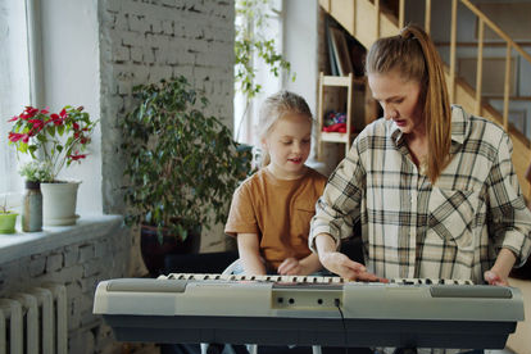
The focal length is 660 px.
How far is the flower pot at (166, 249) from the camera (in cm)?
302.9
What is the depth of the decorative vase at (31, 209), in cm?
250.4
